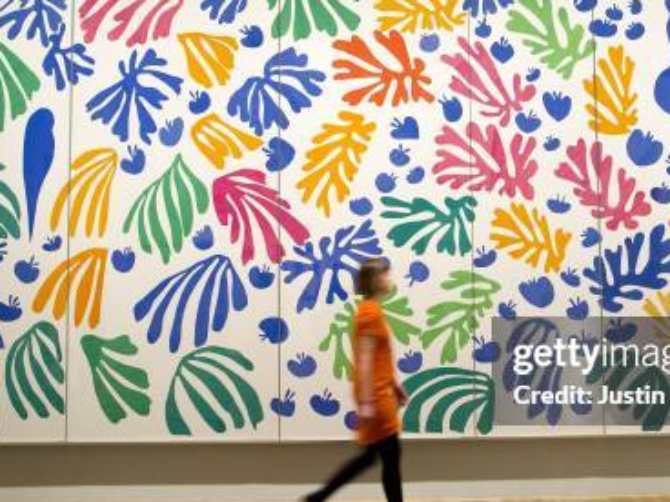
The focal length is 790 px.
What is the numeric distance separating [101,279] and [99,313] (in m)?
0.20

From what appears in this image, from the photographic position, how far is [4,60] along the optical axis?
4.71m

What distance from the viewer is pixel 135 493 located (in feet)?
14.9

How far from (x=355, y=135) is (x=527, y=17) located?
123cm

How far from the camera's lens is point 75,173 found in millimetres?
4647

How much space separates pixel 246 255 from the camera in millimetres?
4564

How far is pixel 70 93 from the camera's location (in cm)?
468

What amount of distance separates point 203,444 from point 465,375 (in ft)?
5.09

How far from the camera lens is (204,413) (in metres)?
4.53

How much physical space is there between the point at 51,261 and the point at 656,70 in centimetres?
368

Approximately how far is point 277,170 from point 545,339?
1.83 meters

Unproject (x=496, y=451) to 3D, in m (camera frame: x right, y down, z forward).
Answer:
(0.93, 1.16, 4.49)

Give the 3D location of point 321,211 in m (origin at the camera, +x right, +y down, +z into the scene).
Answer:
(-0.08, -0.23, 4.56)

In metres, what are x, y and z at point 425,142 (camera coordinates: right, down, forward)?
(0.53, -0.63, 4.56)

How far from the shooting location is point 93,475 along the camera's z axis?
4574 mm

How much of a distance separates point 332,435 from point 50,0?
3.00 metres

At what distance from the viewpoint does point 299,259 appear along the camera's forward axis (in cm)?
455

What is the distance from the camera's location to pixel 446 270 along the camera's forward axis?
451 centimetres
